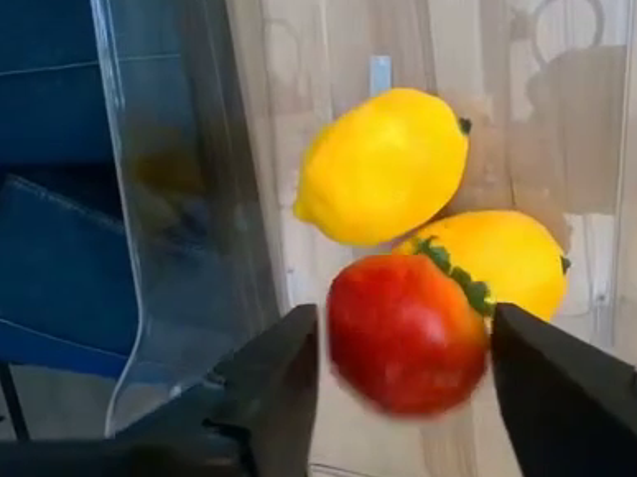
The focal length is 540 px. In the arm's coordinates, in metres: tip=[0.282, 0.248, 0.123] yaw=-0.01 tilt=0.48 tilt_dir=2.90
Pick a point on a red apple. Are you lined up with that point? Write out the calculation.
Red apple: at (407, 334)
Spot straight below the gripper: (416, 327)
Offset right in the picture ≈ 0.005 m
Offset up in the picture ≈ 0.006 m
Picture right, in the arm's axes = (cos(yaw), sin(yaw)) = (cos(-0.01), sin(-0.01)) = (1.000, -0.010)
Picture up, in the arm's axes = (-sin(yaw), cos(yaw)) = (0.010, 1.000)
Move = offset right × picture right + offset up × picture up = 0.005 × (1.000, -0.010) + 0.006 × (0.010, 1.000) = (0.005, 0.006) m
New position = tip + move = (0.282, 0.248) + (0.005, 0.006) = (0.287, 0.254) m
Distance to move = √(0.005² + 0.006²) = 0.008 m
Lined up (within 0.02 m)? 0.008 < 0.02, so yes
